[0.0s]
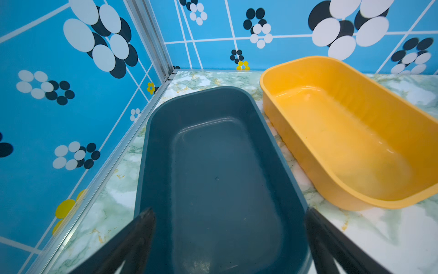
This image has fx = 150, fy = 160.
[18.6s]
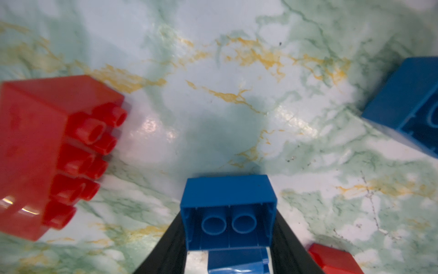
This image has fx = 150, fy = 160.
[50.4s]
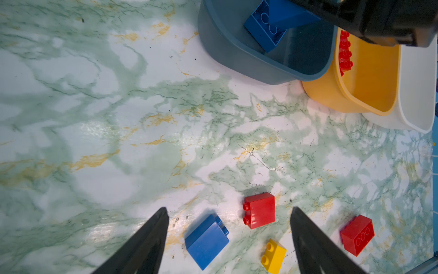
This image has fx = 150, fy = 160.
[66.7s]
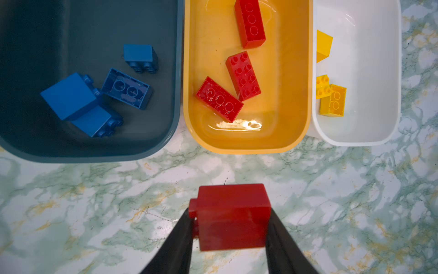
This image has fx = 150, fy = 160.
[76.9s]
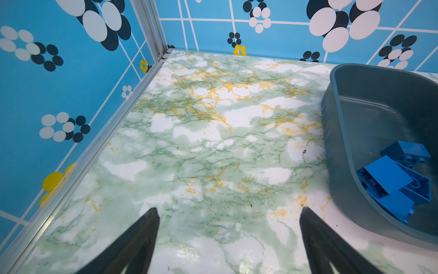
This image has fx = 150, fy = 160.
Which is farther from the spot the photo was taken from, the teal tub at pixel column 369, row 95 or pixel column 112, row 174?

the teal tub at pixel column 369, row 95

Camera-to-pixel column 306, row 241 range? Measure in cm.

8.6 centimeters

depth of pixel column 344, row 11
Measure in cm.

34.2 centimeters

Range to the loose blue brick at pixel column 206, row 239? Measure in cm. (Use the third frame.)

16.8 centimeters

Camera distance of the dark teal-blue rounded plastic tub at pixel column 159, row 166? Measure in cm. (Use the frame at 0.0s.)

21.8 centimeters

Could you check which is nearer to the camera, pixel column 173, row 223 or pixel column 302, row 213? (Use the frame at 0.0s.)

pixel column 302, row 213

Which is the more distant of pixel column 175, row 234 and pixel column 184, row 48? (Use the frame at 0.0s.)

pixel column 184, row 48

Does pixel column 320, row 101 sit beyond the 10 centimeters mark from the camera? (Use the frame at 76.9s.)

yes

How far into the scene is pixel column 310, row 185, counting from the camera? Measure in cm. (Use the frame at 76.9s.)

21.3 centimeters

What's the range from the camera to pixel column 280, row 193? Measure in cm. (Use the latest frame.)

20.7 centimeters

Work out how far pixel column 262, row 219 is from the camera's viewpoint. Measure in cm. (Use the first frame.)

19.8 centimeters

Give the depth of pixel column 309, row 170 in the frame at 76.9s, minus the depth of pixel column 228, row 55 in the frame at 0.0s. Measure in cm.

-20.0 centimeters

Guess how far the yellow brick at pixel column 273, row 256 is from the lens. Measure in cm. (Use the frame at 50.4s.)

20.3 centimeters

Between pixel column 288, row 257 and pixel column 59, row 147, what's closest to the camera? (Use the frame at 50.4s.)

pixel column 59, row 147

